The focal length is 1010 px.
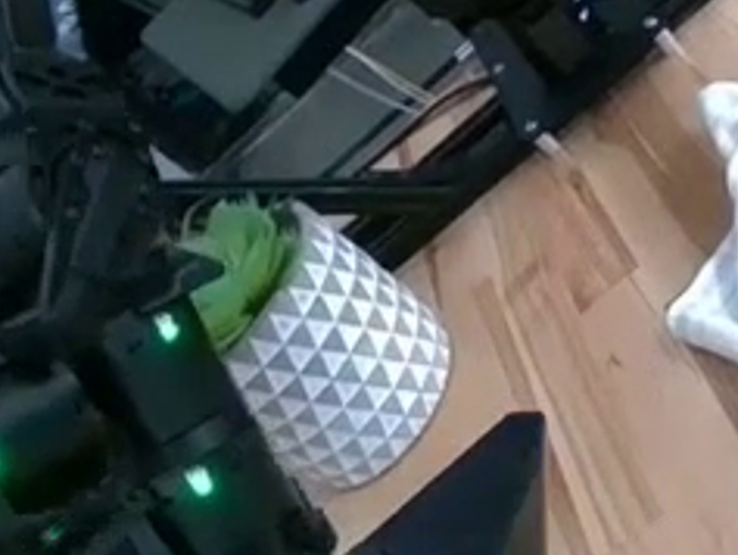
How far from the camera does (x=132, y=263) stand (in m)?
0.380

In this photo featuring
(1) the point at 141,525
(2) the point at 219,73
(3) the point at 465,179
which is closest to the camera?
(1) the point at 141,525

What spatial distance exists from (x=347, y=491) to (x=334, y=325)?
0.399 feet

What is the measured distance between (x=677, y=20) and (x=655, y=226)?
7.56 inches

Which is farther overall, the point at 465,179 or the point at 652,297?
the point at 465,179

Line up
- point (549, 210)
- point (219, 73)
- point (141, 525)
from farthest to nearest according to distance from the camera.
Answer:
point (219, 73)
point (549, 210)
point (141, 525)

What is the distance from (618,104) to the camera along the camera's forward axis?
67.8cm

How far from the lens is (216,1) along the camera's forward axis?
1.406 m

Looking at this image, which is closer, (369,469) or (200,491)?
(200,491)

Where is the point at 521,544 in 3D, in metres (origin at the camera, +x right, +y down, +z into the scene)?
(0.013, 0.022, 0.082)

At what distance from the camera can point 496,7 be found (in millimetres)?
682

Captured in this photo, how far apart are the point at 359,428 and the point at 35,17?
290 millimetres

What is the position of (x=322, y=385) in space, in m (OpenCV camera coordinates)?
(-0.023, 0.060, 0.580)

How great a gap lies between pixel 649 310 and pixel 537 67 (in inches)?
9.80

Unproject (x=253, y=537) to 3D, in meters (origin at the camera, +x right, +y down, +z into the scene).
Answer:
(-0.040, 0.096, 0.387)

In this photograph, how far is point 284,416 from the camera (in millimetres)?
587

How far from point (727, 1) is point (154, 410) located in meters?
0.475

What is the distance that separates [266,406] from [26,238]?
0.219 meters

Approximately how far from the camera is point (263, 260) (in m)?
0.569

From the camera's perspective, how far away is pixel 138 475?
381 mm

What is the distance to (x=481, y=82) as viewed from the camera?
0.830 metres

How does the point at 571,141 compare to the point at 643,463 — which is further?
the point at 571,141

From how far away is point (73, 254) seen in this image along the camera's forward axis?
37.5 cm
